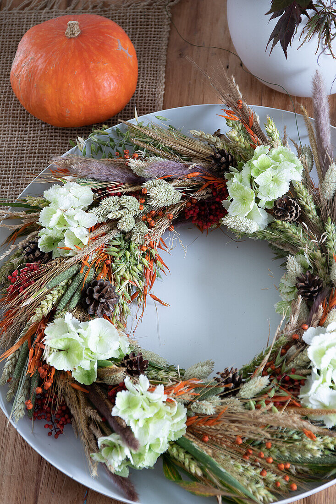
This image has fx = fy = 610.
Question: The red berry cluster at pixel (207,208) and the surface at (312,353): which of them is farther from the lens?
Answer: The red berry cluster at pixel (207,208).

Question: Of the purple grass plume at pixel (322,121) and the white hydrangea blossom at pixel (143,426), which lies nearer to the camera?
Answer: The white hydrangea blossom.

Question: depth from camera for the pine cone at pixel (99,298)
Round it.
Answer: 66 cm.

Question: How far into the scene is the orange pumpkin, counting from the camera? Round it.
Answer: 78 cm.

